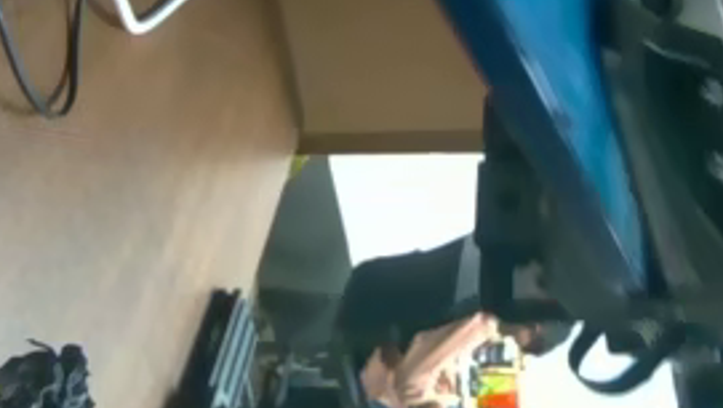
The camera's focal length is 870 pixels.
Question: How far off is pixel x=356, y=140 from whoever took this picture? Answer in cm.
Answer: 103 centimeters

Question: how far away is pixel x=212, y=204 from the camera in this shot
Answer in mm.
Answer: 737 millimeters

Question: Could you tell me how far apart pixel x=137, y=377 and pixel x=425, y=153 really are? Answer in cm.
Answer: 52 centimeters

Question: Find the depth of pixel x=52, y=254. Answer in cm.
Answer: 50 centimeters

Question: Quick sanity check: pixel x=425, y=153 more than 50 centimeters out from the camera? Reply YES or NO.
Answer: YES

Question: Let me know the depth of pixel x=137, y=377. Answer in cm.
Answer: 60 centimeters

